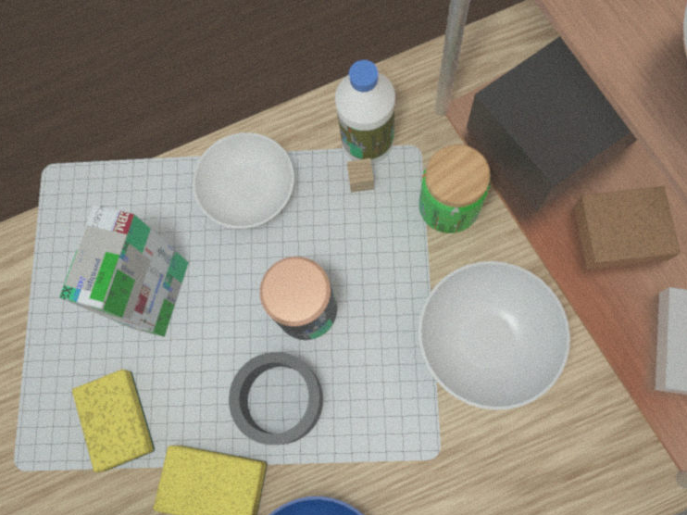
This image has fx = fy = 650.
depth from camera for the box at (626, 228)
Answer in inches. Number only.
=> 29.2
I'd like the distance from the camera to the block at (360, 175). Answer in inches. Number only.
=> 31.1
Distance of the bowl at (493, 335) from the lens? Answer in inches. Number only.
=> 29.8
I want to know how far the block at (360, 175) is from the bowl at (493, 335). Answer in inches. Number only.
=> 9.7
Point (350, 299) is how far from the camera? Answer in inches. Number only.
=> 30.7
